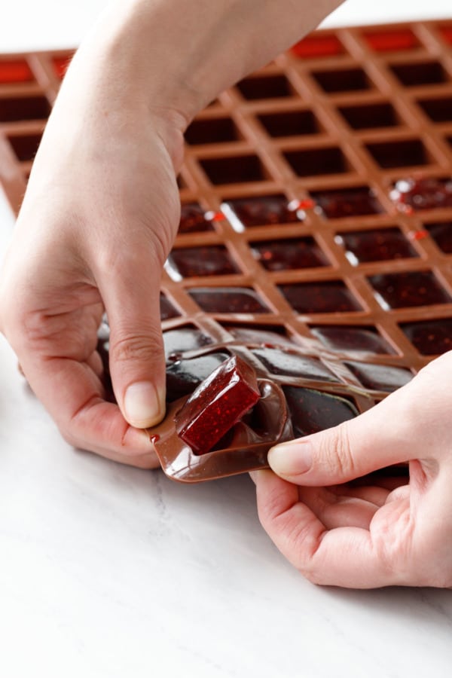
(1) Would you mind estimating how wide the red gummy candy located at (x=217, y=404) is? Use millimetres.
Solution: 12 mm
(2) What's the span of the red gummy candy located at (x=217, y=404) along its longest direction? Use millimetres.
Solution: 23 mm
